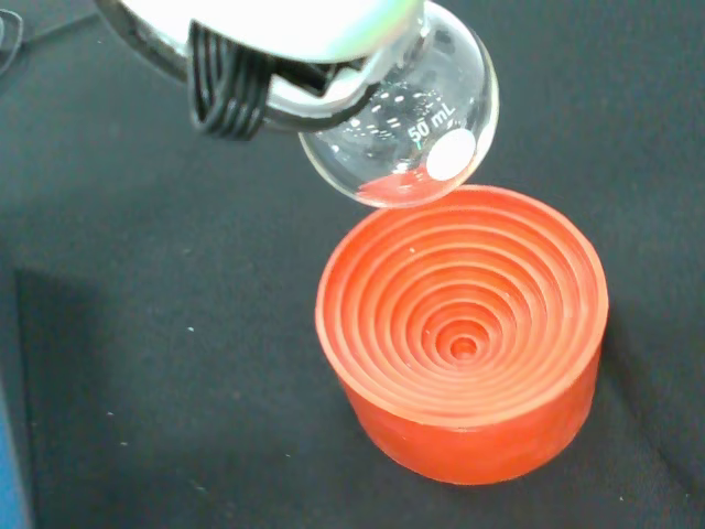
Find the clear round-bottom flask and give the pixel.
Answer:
(408,120)

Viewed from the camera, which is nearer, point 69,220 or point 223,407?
point 223,407

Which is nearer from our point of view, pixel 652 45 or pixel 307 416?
pixel 307 416

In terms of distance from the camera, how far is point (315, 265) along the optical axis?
0.313m

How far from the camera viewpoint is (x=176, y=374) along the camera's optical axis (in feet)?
0.953

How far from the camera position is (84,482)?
0.267 m

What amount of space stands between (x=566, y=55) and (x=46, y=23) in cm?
36.5

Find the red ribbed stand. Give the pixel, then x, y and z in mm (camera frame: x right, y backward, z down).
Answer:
(468, 330), at (44, -263, 25)

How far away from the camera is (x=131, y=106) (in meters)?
0.413

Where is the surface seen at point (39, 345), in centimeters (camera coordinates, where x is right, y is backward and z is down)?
(-14.6, -31.3, 3.7)

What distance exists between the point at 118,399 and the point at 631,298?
0.711 ft

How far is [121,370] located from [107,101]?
199mm

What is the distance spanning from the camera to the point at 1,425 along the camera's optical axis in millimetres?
250

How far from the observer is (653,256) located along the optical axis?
0.927ft

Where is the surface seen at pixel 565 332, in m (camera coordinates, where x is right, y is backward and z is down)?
(0.069, -0.223, 0.022)

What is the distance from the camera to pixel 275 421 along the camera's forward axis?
26.8cm

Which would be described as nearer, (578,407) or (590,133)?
(578,407)

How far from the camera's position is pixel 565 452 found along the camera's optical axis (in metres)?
0.240

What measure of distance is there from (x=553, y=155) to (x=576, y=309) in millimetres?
124
